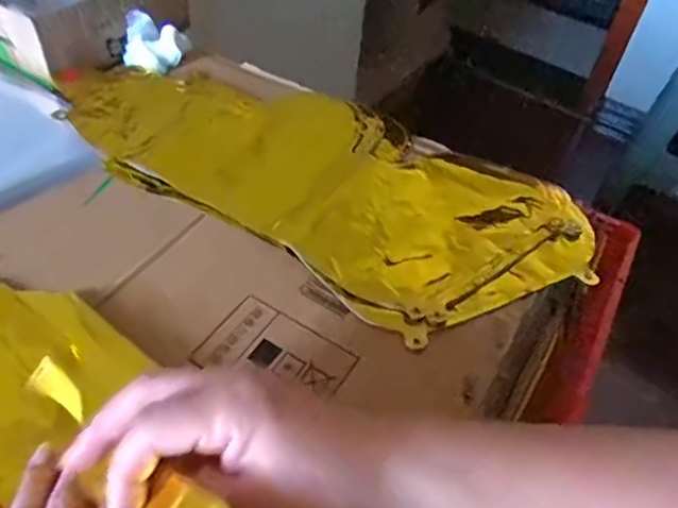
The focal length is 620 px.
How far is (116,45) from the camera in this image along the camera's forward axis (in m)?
0.606

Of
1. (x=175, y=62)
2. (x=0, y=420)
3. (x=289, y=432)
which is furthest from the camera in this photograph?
(x=175, y=62)

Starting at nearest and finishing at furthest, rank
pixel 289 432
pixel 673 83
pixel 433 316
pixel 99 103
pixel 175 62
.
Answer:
1. pixel 289 432
2. pixel 433 316
3. pixel 99 103
4. pixel 175 62
5. pixel 673 83

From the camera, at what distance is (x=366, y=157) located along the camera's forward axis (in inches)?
21.13

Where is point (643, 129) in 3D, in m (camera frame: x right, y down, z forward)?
(0.923, -0.379, 1.867)

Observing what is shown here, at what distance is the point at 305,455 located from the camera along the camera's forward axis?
24.2cm

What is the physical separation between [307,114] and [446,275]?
0.716ft

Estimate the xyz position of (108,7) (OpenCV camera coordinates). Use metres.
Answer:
(-0.223, -0.238, 0.596)

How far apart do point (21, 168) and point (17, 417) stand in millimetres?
252

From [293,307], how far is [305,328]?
0.019 m

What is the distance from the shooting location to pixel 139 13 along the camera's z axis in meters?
0.610

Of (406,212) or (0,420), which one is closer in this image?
(0,420)

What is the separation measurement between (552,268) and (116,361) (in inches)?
12.46

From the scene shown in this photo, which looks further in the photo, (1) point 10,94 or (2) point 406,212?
(1) point 10,94

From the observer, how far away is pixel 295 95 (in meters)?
0.598

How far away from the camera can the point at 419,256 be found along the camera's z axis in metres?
0.469

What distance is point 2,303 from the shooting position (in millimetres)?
400

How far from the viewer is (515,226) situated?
0.489 metres

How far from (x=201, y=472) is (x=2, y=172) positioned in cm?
38.1

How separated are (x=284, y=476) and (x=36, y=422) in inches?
7.36

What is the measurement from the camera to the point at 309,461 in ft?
0.794

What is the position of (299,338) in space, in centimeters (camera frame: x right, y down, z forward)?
(-2.6, 5.6, 40.7)
